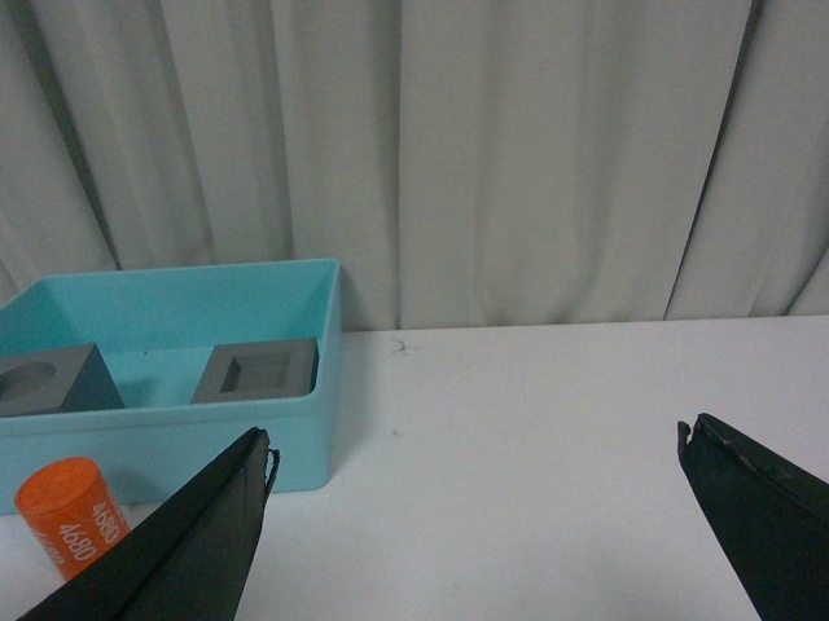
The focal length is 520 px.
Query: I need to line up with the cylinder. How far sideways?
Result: Left: 22 cm.
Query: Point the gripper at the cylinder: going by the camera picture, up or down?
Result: Down.
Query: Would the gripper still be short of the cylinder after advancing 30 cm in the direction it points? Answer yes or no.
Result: No.
